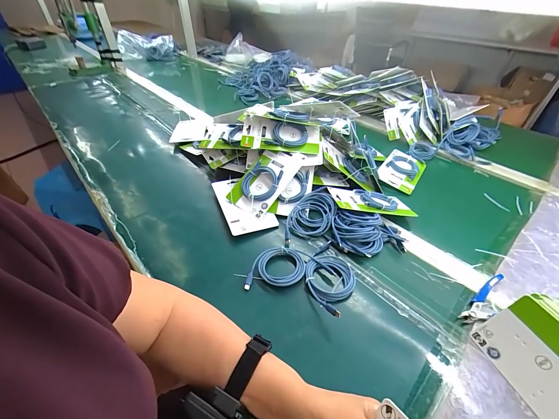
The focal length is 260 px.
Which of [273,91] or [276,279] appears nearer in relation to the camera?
[276,279]

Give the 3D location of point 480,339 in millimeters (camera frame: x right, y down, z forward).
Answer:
(284, 184, 371)

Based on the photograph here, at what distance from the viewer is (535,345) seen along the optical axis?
32.2 centimetres

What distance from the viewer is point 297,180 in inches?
23.45

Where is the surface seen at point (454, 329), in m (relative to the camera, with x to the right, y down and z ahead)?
(0.263, 0.181, 0.394)

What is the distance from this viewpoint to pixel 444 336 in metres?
0.384

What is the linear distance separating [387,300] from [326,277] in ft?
0.338

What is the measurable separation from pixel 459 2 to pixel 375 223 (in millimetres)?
349

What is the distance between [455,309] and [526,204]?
0.420m

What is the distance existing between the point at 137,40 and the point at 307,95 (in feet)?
3.894

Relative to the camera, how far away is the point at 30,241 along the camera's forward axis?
7.02 inches

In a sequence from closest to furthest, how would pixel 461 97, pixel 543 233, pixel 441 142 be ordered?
pixel 543 233 < pixel 441 142 < pixel 461 97

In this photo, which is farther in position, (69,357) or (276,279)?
(276,279)

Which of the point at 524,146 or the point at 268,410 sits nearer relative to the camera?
the point at 268,410

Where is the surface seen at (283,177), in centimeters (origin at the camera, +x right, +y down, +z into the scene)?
(0.9, -7.1, 57.6)

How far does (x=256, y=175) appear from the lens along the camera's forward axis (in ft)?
1.923

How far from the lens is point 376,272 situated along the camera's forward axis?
1.533 feet

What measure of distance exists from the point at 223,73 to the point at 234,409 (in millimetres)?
1581

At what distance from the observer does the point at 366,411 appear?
26.0 centimetres

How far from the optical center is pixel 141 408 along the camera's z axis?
19.7cm

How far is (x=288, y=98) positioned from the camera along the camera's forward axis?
1.225 m

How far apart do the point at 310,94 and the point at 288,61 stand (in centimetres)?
39.0

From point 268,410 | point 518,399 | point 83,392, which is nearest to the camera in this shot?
point 83,392
